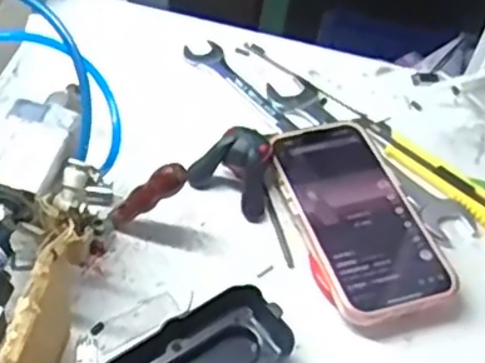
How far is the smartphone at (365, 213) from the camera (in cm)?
49.5
